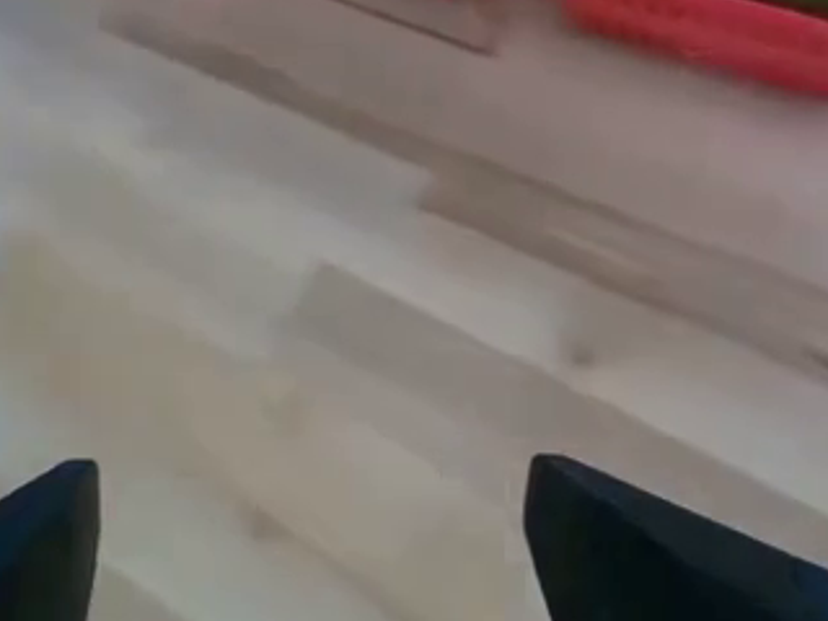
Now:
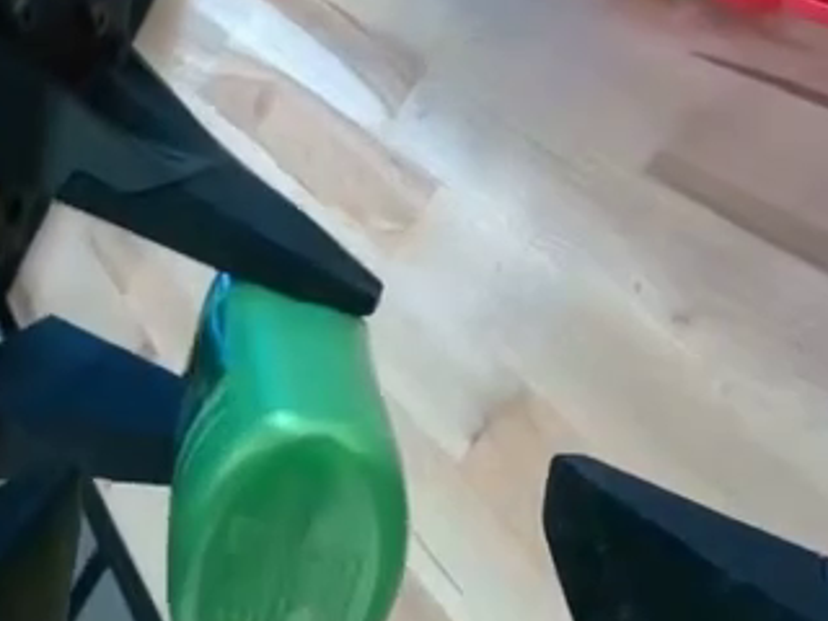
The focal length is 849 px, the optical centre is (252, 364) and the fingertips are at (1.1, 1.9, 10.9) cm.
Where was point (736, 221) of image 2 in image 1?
[177, 59]
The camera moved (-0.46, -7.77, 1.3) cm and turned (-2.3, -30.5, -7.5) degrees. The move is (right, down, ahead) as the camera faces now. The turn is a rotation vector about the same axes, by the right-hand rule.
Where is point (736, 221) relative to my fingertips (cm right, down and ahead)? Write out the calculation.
Same point in image 1: (177, 59)
Lens distortion: small
Corrected for the turn = (177, 59) rotated by (2.3, 30.5, 7.5) degrees = (710, 5)
Disparity in y = 5 - 221 = -216 px
Pixels from centre = 5 - 364 = -359 px
Depth = (focal length * move down - pixels from centre * move ahead) / disparity = (849 * (-7.77) - (-359) * 1.3) / (-216) = (-6596.73 - (-466.7)) / (-216) = -6130.03 / (-216) = 28.4 cm
Right of the camera ≈ 16.4 cm
Down from the camera ≈ -4.8 cm
Offset = (right, down, depth) - fingertips = (16.4, -4.8, 28.4) - (1.1, 1.9, 10.9) = (15.3, -6.7, 17.5) cm
Is that point where the fingertips would close? no
